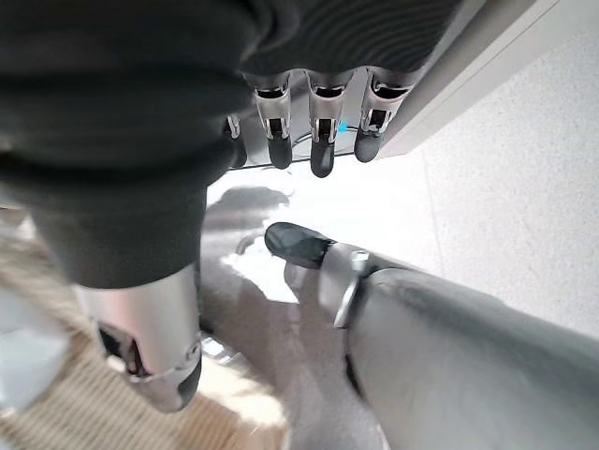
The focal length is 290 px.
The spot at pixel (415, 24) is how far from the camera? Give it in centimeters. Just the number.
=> 6.7
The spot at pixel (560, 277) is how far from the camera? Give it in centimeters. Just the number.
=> 56.7
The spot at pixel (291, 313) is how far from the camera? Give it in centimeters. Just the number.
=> 56.5
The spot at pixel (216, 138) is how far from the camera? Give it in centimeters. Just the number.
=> 6.1
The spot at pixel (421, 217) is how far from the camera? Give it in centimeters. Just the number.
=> 57.5
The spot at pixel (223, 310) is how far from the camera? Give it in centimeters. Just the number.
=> 56.2
